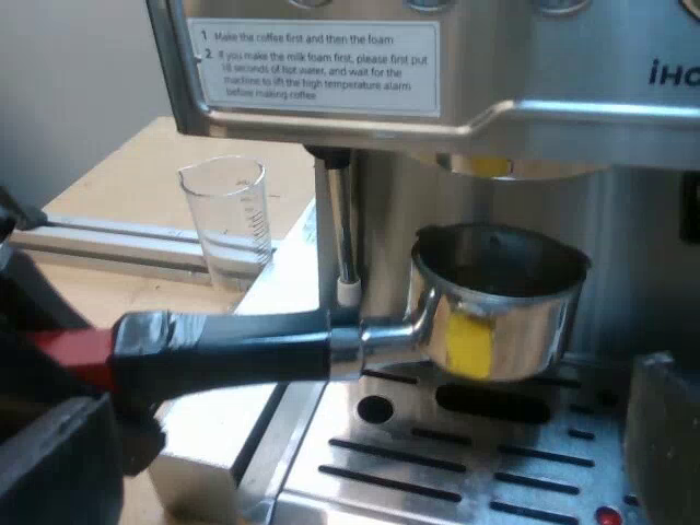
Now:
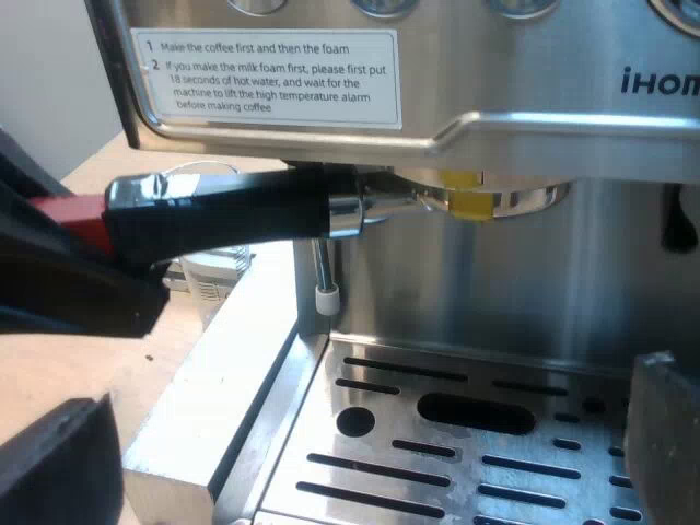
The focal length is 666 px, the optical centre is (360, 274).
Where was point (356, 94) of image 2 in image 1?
[397, 83]
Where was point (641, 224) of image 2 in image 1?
[657, 222]
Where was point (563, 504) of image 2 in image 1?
[577, 491]
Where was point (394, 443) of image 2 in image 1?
[412, 431]
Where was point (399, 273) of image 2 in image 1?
hidden
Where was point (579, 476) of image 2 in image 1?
[593, 464]
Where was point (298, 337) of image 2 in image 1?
hidden
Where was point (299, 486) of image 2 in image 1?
[320, 469]
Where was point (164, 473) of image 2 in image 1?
[189, 455]
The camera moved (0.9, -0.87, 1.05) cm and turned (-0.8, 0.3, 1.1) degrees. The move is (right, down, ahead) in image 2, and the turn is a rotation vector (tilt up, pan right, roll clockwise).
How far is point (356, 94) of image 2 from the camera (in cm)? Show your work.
In image 1: (397, 83)
Lens distortion: small
Without the rotation = (397, 83) rotated by (0.8, -0.3, -1.1) degrees = (390, 72)
Shift in x = 390 − 356 = 34 px
Pixels from centre = 390 − 360 = 30 px
Depth = (focal length × move right − pixels from centre × move ahead) / shift = (666 × 0.9 − 30 × 1.05) / 34 = (599.4 − 31.5) / 34 = 567.9 / 34 = 16.7 cm
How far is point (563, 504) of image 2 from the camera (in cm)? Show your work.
In image 1: (577, 491)
Lens distortion: small
Without the rotation = (577, 491) rotated by (0.8, -0.3, -1.1) degrees = (576, 476)
Shift in y = 476 − 504 = -28 px
Pixels from centre = 476 − 274 = 202 px
Depth = (focal length × move down − pixels from centre × move ahead) / shift = (666 × (-0.87) − 202 × 1.05) / (-28) = (-579.42 − 212.1) / (-28) = -791.52 / (-28) = 28.3 cm
